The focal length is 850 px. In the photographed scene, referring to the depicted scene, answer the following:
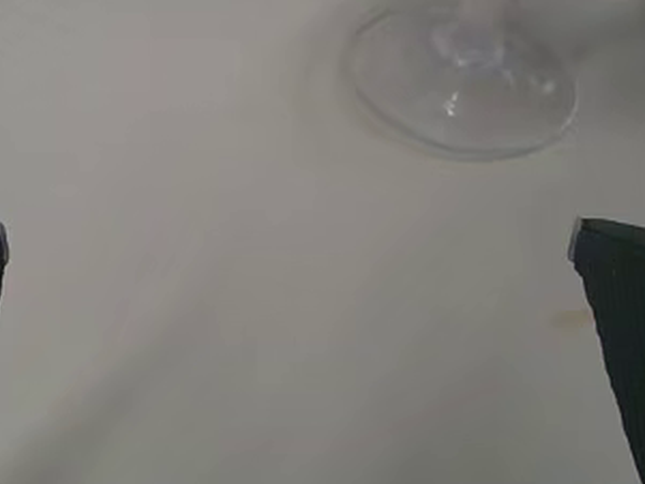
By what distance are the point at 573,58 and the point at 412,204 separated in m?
0.08

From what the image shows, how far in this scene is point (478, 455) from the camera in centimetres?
16.5

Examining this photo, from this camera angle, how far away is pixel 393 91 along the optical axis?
9.84 inches

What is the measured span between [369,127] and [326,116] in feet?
0.04

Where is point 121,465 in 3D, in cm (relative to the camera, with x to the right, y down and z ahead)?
(-4.0, 4.5, 16.9)

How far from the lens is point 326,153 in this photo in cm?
23.2

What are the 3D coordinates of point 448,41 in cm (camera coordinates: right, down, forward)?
(3.9, -6.3, 26.6)

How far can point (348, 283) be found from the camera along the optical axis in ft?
0.66

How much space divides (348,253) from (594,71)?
0.341ft

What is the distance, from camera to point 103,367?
0.18 m

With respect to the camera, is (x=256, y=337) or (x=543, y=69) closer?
(x=256, y=337)

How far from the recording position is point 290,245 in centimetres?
21.0

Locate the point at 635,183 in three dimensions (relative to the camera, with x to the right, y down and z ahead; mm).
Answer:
(80, -16, 229)

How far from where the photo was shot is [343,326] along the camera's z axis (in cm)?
19.4

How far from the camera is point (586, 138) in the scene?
240 millimetres

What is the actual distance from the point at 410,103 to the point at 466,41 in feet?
0.10

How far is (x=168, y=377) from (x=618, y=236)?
0.11 meters

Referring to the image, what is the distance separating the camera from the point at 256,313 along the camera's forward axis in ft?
0.64
